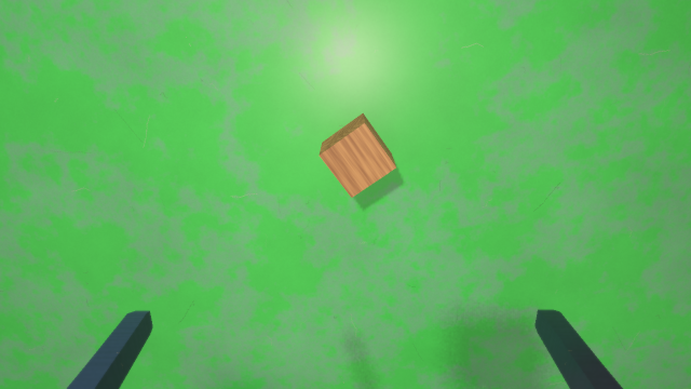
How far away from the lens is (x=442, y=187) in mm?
263

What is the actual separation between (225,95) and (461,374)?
0.782ft

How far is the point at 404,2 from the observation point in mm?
229

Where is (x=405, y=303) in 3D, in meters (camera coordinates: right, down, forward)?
(0.039, 0.070, 0.291)

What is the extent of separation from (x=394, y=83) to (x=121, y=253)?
195mm

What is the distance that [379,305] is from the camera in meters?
0.291

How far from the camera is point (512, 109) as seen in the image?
0.812 ft

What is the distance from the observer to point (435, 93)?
0.803 ft

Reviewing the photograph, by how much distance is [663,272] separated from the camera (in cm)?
28.2

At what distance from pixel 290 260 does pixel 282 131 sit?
0.268 feet

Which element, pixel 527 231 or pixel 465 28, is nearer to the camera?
pixel 465 28

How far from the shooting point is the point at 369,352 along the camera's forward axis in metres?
0.304

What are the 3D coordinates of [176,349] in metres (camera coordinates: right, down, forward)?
(-0.114, 0.105, 0.304)

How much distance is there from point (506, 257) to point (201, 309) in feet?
0.648

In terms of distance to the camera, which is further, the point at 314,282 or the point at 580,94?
the point at 314,282

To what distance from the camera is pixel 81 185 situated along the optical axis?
26.4 cm

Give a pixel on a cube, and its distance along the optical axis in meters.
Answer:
(356, 156), 0.228 meters
